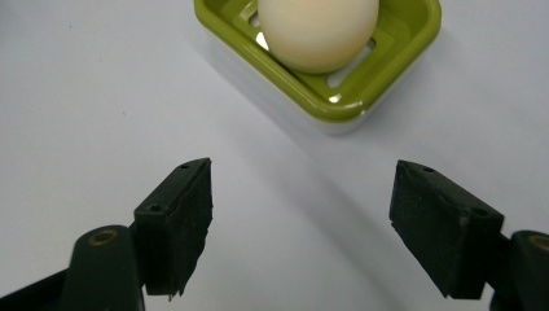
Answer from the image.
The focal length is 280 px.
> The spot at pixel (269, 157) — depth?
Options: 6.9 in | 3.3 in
6.9 in
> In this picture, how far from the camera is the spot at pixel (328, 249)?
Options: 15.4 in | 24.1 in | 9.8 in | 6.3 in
6.3 in
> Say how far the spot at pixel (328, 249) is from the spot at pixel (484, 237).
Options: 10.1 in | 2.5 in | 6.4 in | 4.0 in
4.0 in
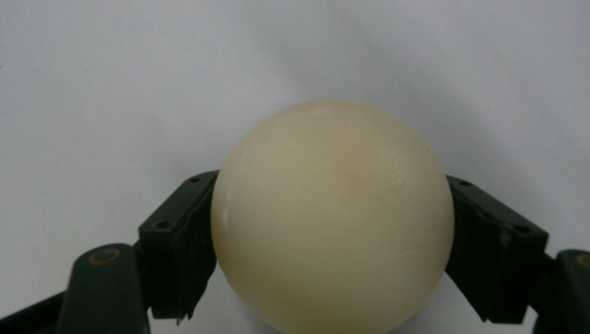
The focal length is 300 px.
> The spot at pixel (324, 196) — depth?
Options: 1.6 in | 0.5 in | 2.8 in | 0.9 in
2.8 in
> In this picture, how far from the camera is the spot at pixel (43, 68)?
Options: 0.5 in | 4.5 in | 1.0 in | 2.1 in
4.5 in
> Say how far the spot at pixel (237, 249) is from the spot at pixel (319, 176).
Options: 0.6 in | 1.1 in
1.1 in
